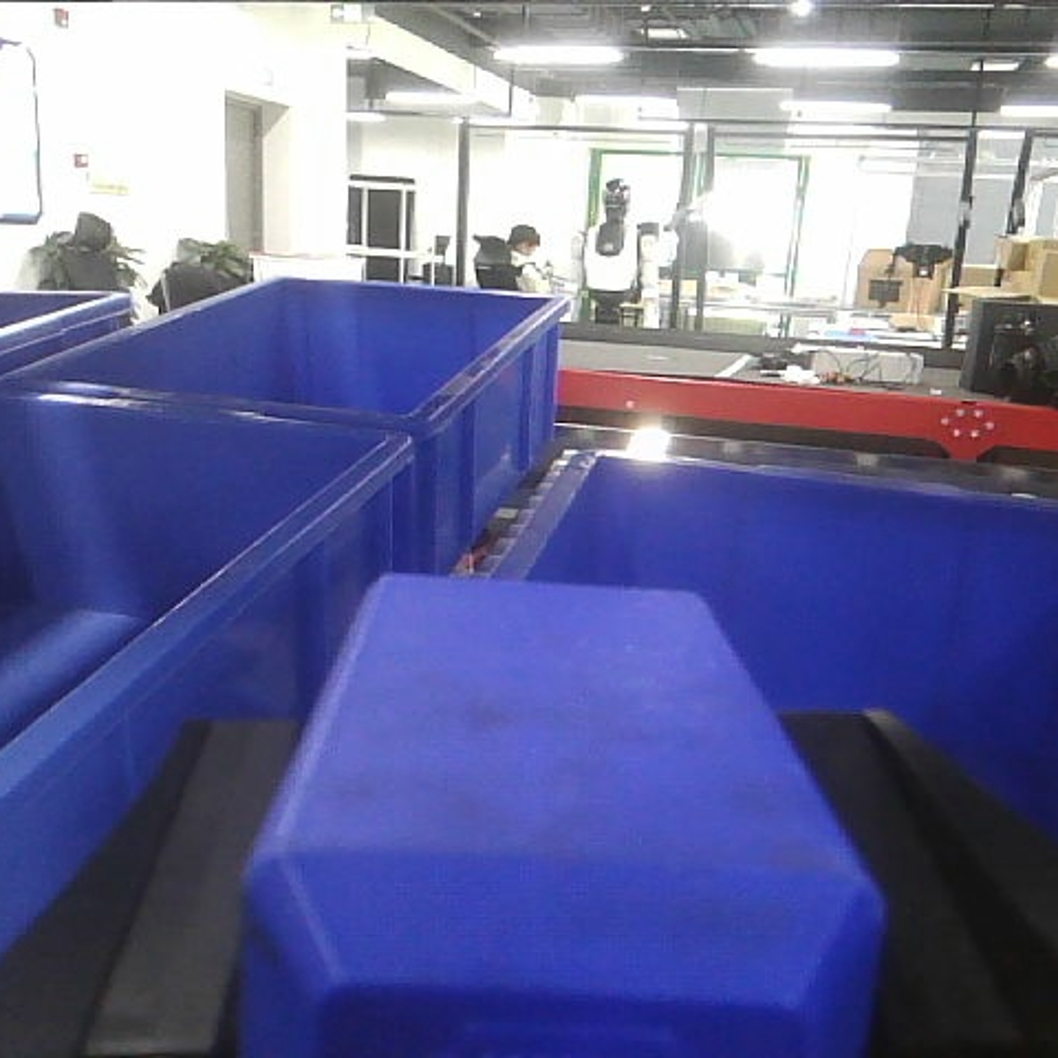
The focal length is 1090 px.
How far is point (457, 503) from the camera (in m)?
0.837
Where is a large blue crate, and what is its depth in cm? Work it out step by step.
Location: (547, 838)
Endpoints: (270, 817), (832, 817)
Size in pixels = 832 - 270 = 562 px
Actual size ≈ 3.9 cm
Distance from the camera = focal length · actual size / size in pixels = 1090 · 3.9 / 562 = 7.6 cm
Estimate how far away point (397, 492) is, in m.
0.719
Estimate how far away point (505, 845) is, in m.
0.072
